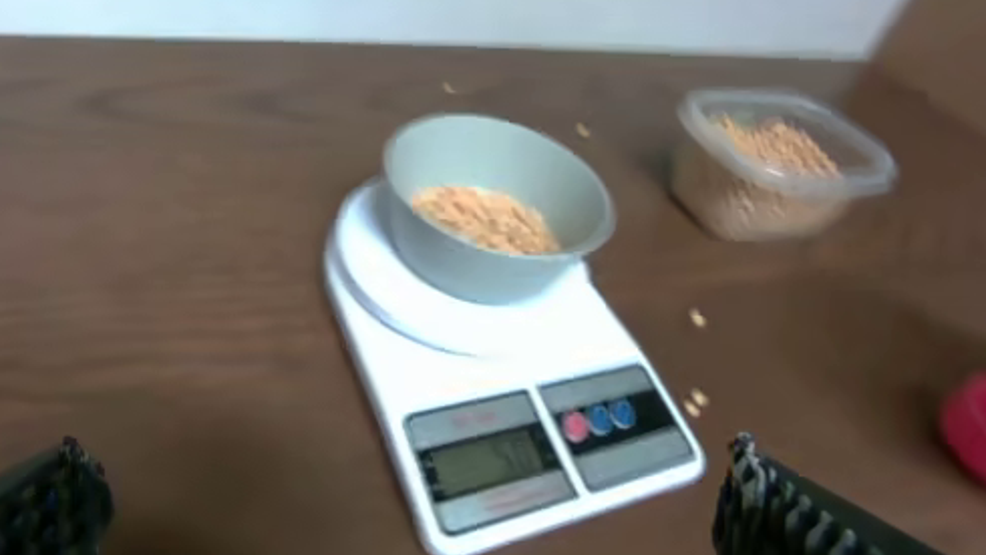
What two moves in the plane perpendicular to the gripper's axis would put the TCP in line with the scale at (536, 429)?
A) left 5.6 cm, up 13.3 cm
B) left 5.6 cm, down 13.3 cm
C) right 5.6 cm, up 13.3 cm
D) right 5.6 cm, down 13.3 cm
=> D
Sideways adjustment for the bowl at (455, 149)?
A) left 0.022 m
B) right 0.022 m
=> B
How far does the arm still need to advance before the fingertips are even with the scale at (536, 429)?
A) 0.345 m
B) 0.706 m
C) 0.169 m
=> C
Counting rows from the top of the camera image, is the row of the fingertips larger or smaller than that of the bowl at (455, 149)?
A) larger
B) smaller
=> A
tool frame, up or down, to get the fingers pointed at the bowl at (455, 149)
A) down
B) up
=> A
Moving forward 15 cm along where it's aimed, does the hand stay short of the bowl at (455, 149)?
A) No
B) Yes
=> B
